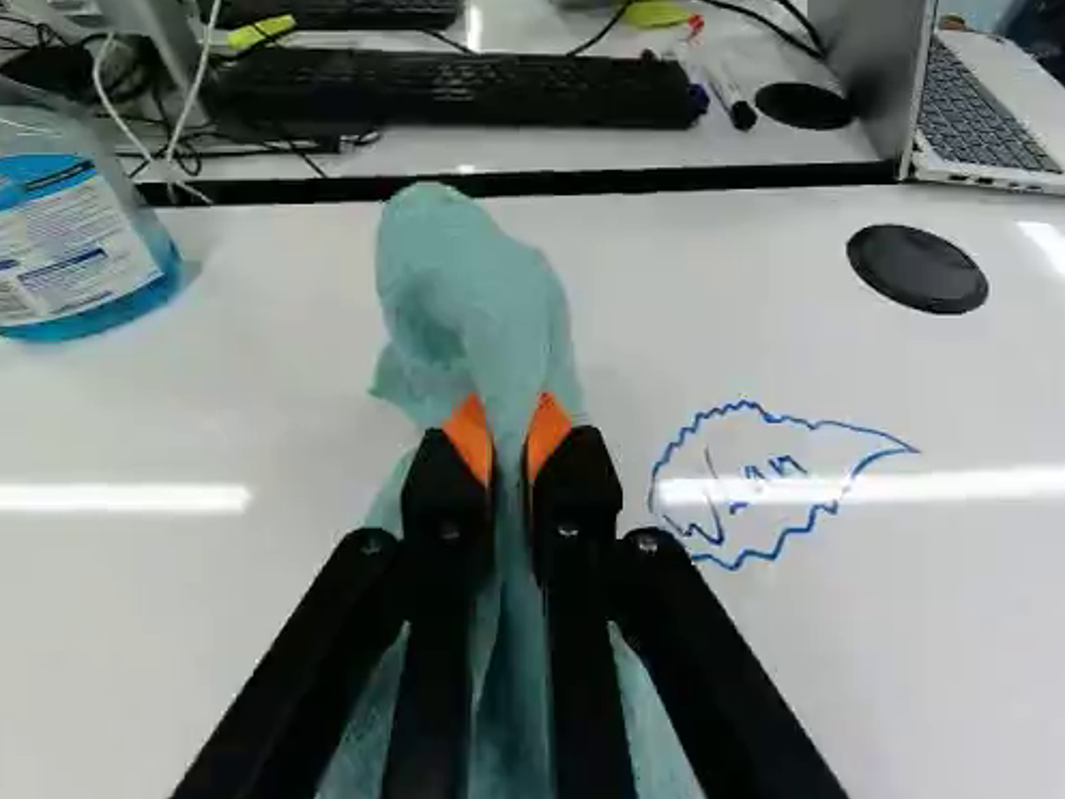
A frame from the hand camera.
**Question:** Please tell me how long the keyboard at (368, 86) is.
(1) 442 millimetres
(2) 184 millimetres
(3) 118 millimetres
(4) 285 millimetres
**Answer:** 1

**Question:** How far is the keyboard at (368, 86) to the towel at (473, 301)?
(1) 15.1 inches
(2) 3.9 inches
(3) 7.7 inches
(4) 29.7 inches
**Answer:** 1

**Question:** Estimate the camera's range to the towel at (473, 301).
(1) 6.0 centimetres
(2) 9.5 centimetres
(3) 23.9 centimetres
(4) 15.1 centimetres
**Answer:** 4

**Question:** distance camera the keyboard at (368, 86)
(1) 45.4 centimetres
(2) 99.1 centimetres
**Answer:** 1

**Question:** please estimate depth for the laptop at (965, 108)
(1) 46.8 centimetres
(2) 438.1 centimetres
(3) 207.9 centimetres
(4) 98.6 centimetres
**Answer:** 1

